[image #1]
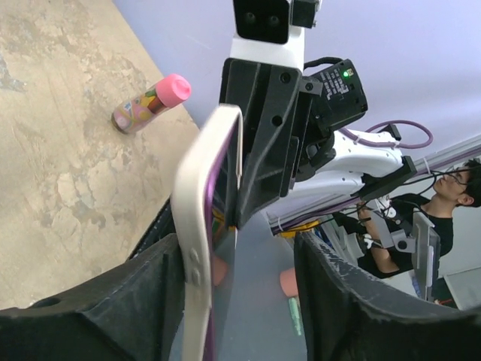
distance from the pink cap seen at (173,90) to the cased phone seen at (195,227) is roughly 38.8 centimetres
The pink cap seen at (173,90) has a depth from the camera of 47.0 centimetres.
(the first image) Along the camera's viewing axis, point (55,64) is 46.2 centimetres out.
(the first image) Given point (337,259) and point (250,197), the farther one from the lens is point (250,197).
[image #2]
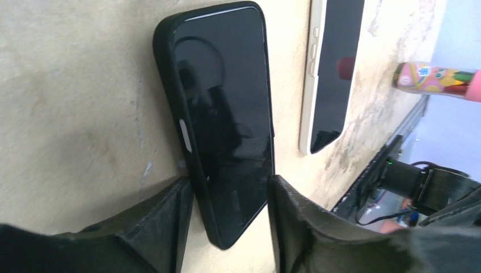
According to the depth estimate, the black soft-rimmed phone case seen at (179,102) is 11.6 centimetres from the camera.
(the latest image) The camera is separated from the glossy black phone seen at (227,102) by 13.5 centimetres.
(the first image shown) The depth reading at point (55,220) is 36.9 centimetres.
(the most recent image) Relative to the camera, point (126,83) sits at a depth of 11.0 centimetres.
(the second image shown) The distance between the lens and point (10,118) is 8.7 centimetres.
